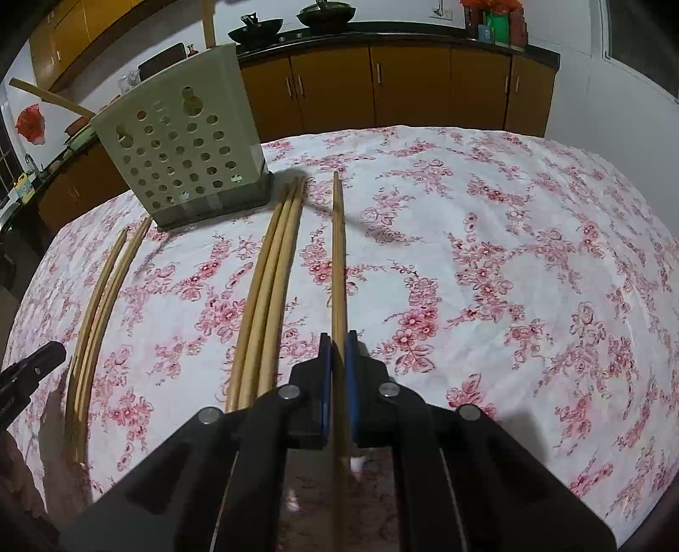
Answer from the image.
i need the depth for the spot at pixel <245, 112>
[A] 3.6 inches [B] 12.7 inches [C] 1.9 inches [D] 6.7 inches
Answer: [D] 6.7 inches
So which is further, the single chopstick at <338, 255> or the spot at pixel <489, 85>?
[A] the spot at pixel <489, 85> [B] the single chopstick at <338, 255>
Answer: [A] the spot at pixel <489, 85>
Please report the distance between the lens and the spot at pixel <225, 280>.
[A] 4.1 inches [B] 6.8 inches
Answer: [B] 6.8 inches
Farther one, the spot at pixel <392, 170> or the spot at pixel <377, 344>?
[A] the spot at pixel <392, 170> [B] the spot at pixel <377, 344>
Answer: [A] the spot at pixel <392, 170>
How far into the scene is the spot at pixel <329, 209>, counting from the camera?
[A] 8.1 inches [B] 2.6 inches [C] 4.6 inches [D] 1.5 inches
Answer: [A] 8.1 inches
From the single chopstick at <338, 255>, how far is the spot at pixel <377, 344>?
[A] 5.0 inches [B] 1.3 inches [C] 2.6 inches
Answer: [C] 2.6 inches
Report the depth value at the spot at pixel <175, 411>.
[A] 3.1 inches [B] 4.6 inches
Answer: [B] 4.6 inches
Find the real distance, not the image one, between the spot at pixel <245, 112> and the spot at pixel <392, 170>.
[A] 9.1 inches [B] 5.7 inches
Answer: [B] 5.7 inches
